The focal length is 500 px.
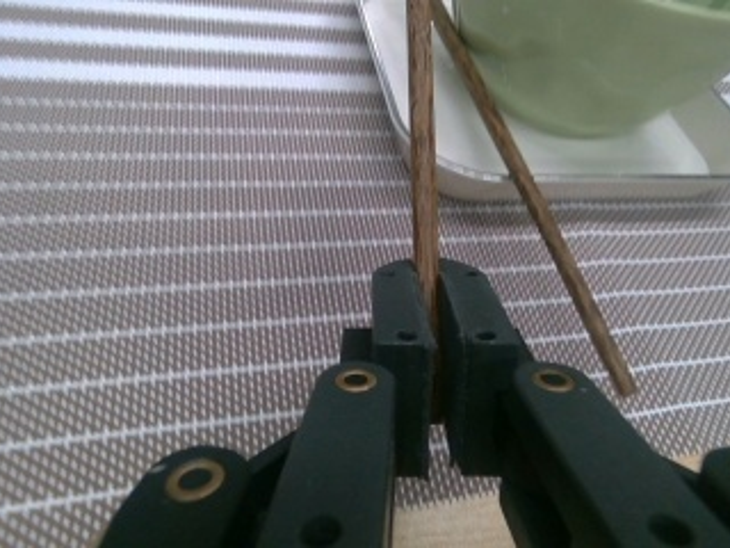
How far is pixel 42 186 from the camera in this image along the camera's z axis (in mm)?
148

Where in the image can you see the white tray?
(596, 172)

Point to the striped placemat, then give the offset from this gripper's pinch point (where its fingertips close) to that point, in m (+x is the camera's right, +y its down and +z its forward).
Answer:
[119, 229], offset (-0.082, -0.020, 0.030)

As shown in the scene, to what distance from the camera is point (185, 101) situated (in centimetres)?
17.8

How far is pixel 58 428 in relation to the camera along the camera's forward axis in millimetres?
112

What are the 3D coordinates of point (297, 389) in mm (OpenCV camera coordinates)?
(-17, 29, 126)

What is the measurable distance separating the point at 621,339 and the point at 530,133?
9.0 cm

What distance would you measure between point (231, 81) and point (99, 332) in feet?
0.357

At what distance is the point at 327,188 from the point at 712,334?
136 millimetres

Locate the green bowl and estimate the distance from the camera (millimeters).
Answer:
(621, 58), 150 millimeters

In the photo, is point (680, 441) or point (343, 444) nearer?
point (343, 444)

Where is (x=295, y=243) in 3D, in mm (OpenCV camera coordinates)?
(-21, -9, 151)

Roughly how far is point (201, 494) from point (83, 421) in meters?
0.076

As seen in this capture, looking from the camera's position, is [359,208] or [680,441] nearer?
[680,441]

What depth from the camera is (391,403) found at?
0.067 meters

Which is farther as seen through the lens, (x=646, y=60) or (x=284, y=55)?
(x=284, y=55)

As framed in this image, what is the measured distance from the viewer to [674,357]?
0.495 feet

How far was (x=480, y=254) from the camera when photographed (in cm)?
16.1

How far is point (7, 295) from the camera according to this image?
0.418 feet

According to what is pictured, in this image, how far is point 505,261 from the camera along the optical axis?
16.1cm
